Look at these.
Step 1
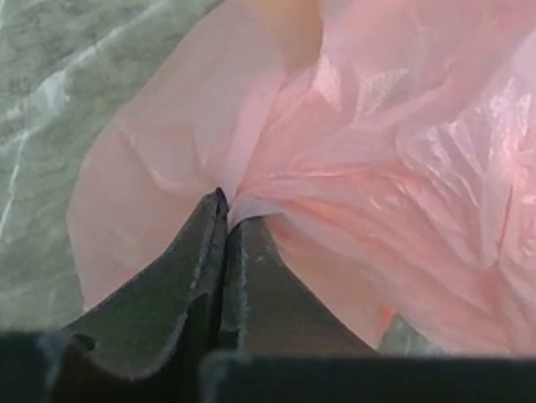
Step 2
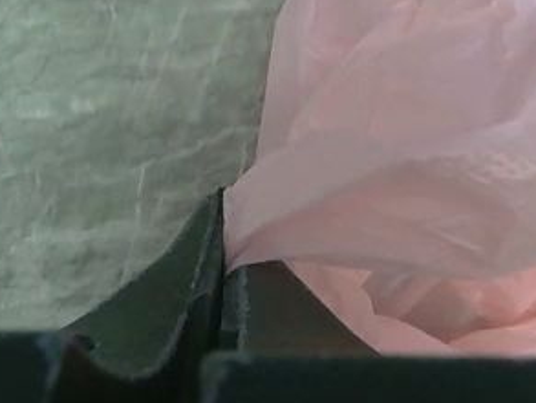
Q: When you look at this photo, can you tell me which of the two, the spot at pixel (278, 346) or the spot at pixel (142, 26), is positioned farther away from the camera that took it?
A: spot at pixel (142, 26)
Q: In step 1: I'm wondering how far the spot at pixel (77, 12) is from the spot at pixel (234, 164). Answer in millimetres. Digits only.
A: 179
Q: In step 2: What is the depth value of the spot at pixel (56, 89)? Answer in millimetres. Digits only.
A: 214
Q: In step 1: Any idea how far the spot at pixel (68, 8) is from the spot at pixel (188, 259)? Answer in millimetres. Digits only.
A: 222
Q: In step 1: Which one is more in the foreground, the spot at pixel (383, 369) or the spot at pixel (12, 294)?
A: spot at pixel (383, 369)
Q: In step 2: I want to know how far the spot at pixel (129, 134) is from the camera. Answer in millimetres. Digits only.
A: 224
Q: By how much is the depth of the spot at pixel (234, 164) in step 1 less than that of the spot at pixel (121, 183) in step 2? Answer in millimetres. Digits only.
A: 74
